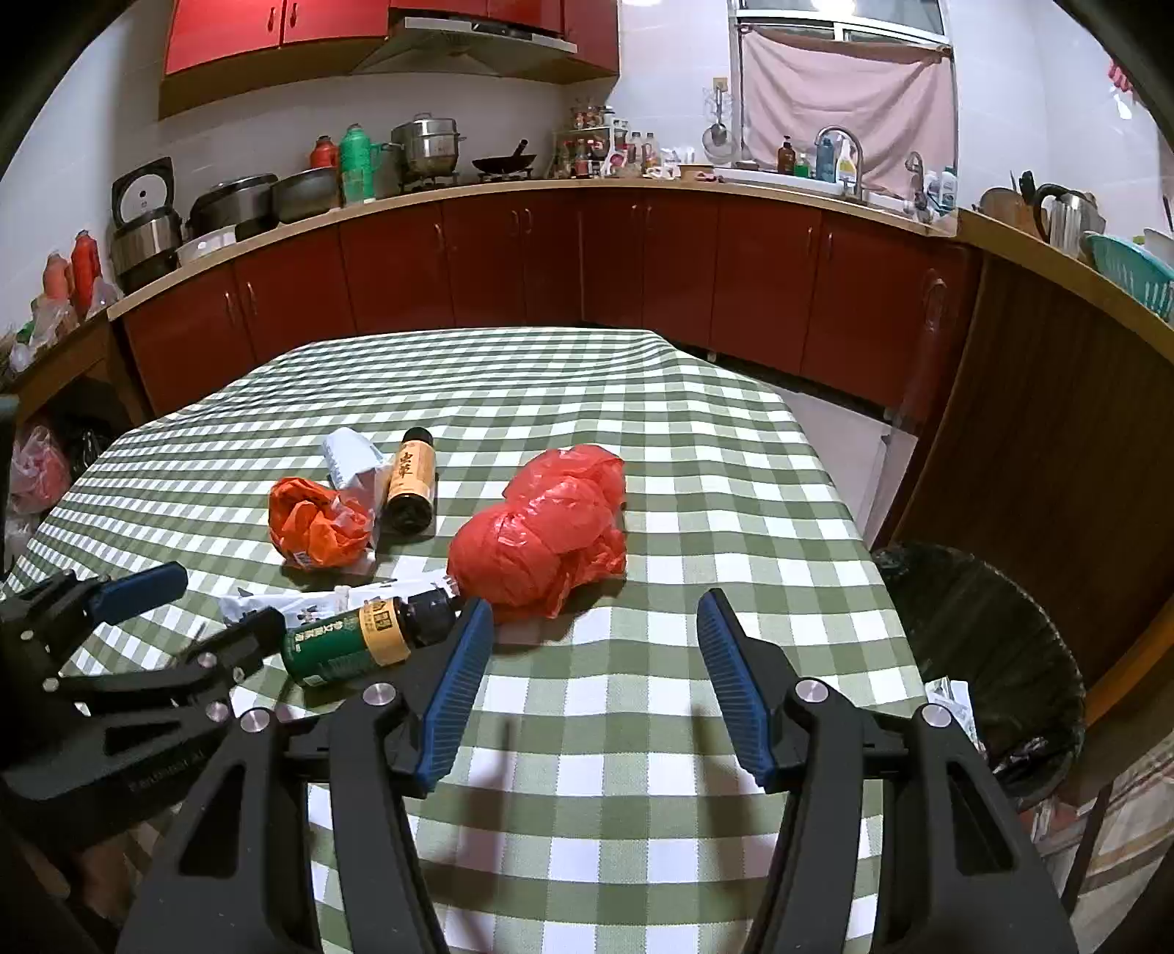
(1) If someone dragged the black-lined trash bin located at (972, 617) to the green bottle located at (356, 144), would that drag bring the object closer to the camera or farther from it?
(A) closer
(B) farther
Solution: (B) farther
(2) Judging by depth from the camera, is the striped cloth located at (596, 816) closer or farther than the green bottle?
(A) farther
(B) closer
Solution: (B) closer
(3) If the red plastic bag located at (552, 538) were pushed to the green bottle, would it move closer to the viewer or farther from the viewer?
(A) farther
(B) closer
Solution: (A) farther
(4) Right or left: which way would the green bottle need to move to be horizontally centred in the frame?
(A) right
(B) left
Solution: (A) right
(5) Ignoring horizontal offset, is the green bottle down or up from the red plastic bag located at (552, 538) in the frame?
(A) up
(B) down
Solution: (A) up
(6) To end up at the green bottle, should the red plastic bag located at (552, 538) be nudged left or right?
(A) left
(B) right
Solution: (A) left
